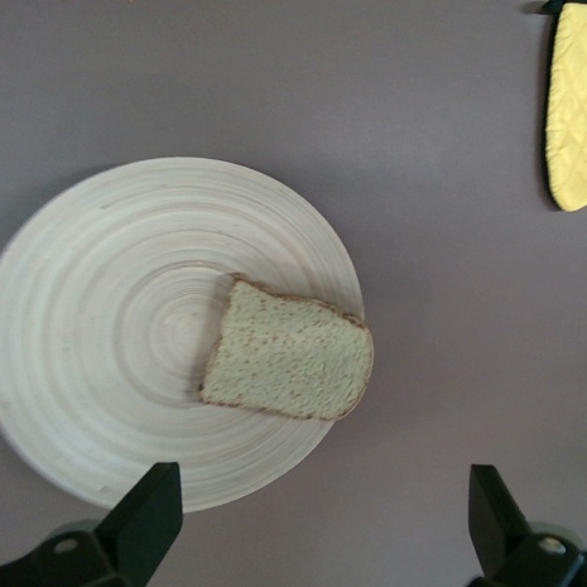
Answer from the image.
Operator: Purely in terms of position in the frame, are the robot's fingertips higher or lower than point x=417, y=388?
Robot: In the frame, the robot's fingertips appear lower than point x=417, y=388.
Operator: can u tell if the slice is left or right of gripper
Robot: I'm going with left.
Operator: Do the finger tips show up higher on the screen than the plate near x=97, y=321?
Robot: No.
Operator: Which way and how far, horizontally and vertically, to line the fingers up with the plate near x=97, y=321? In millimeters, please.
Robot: That's 206 mm to the left and 30 mm up.
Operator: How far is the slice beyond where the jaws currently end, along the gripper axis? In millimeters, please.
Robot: 284 mm ahead.
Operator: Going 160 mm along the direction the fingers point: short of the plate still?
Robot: yes
